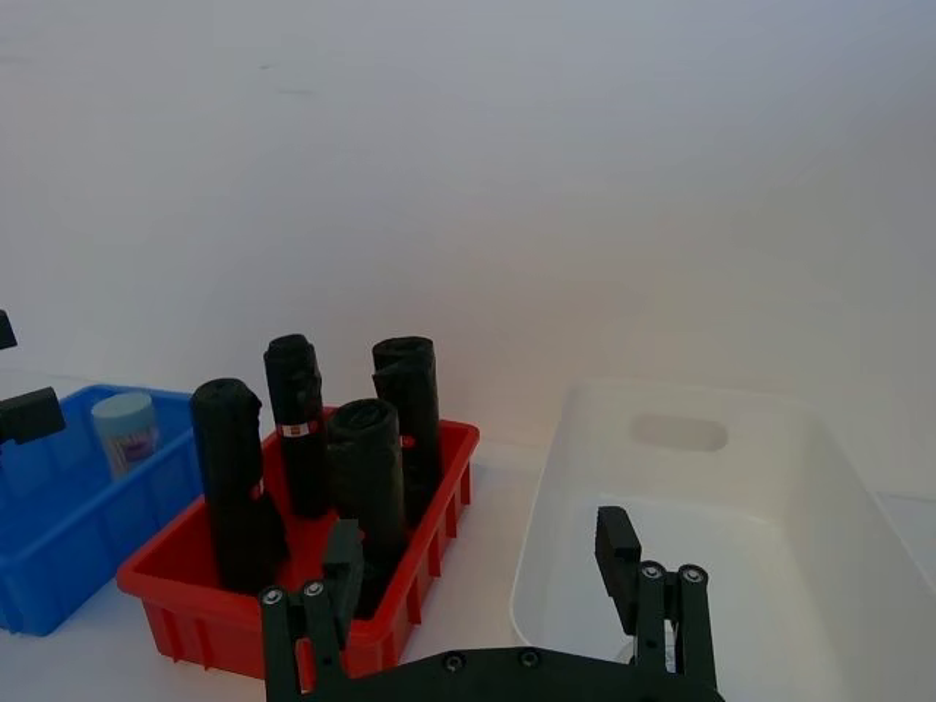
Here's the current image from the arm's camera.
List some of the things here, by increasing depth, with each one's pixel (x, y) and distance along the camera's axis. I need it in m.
black plastic bag roll: [363, 435], 0.326 m
red plastic basket: [192, 619], 0.344 m
blue plastic basket: [66, 525], 0.394 m
white plastic bin: [815, 595], 0.395 m
black plastic bag roll: [246, 528], 0.395 m
black plastic bag roll: [404, 376], 0.430 m
black plastic bag roll: [294, 379], 0.452 m
small container with lid: [126, 424], 0.517 m

